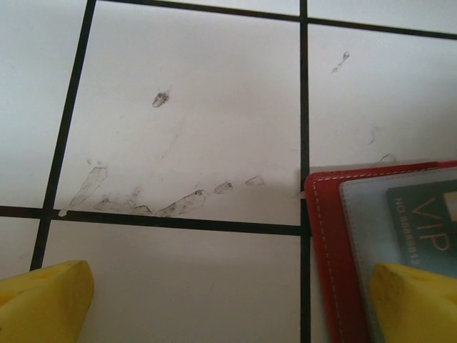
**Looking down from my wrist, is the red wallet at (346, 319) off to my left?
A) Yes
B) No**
B

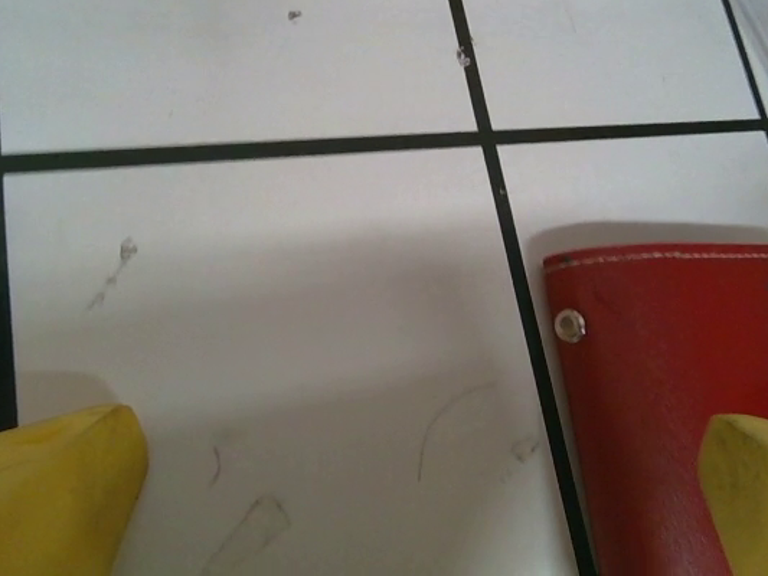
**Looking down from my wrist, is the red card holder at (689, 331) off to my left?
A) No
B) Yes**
A

